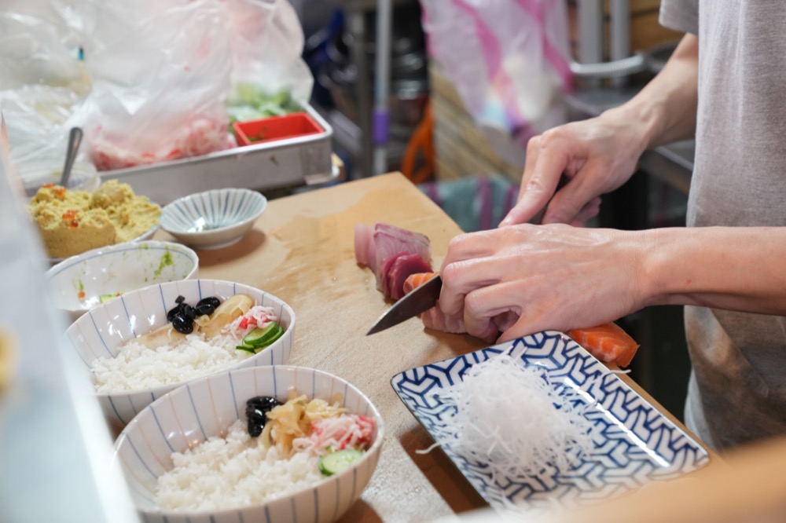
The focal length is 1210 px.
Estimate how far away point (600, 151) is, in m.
0.995
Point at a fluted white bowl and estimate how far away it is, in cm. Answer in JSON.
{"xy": [215, 417], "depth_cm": 75.7}
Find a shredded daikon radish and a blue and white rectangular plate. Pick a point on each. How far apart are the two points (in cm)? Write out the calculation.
Shredded daikon radish: at (516, 419), depth ≈ 73.4 cm
Blue and white rectangular plate: at (607, 411), depth ≈ 76.8 cm
Offset across the image ≈ 6.2 cm
Depth offset = 76.8 − 73.4 = 3.4 cm
Total distance = √(offset across the image² + depth offset²) = √(6.2² + 3.4²) = 7.1 cm
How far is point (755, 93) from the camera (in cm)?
90.9
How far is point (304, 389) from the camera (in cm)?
76.2
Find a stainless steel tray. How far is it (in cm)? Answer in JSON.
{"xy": [239, 168], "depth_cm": 121.2}
